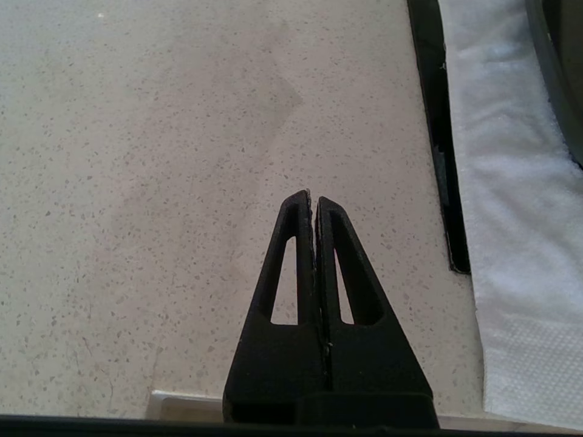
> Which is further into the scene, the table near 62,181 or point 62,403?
the table near 62,181
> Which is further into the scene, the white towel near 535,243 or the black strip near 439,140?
the black strip
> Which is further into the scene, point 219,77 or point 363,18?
point 363,18
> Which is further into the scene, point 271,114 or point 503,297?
point 271,114
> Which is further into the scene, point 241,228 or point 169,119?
point 169,119
